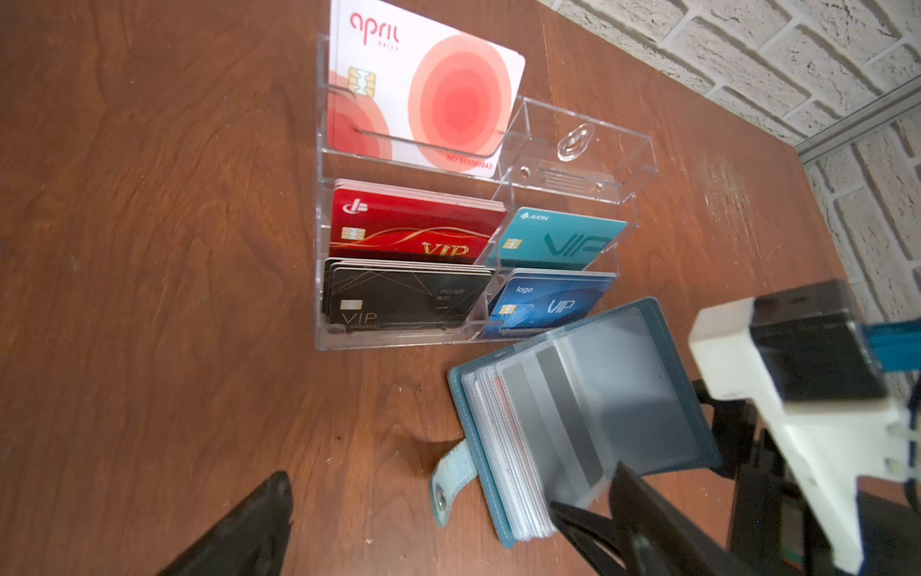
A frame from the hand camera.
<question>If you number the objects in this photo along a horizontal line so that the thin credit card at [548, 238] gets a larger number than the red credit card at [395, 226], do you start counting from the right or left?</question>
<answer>left</answer>
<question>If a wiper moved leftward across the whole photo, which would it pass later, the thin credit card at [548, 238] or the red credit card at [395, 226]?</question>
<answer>the red credit card</answer>
